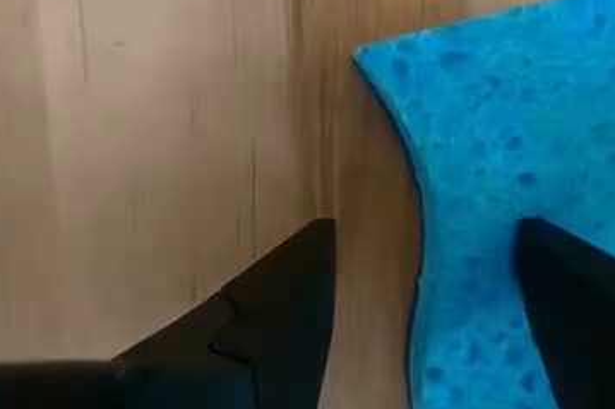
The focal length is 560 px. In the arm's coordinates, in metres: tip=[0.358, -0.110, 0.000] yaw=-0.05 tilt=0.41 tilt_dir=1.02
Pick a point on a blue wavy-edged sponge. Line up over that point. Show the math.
Blue wavy-edged sponge: pixel (561, 178)
Spot straight below the gripper: (436, 240)
Offset right in the image ≈ 0.022 m
Offset up in the image ≈ 0.012 m
Image right, in the arm's axes = (cos(yaw), sin(yaw)) = (cos(-0.05), sin(-0.05)) = (0.999, -0.050)
Image up, in the arm's axes = (-sin(yaw), cos(yaw)) = (0.050, 0.999)
Move = offset right · image right + offset up · image up = 0.022 · (0.999, -0.050) + 0.012 · (0.050, 0.999) = (0.023, 0.011) m
Target = tip + move = (0.358, -0.110) + (0.023, 0.011) = (0.381, -0.099) m
Distance to move = √(0.023² + 0.011²) = 0.025 m
Lined up to begin with (within 0.02 m)? 0.025 ≥ 0.02, so no
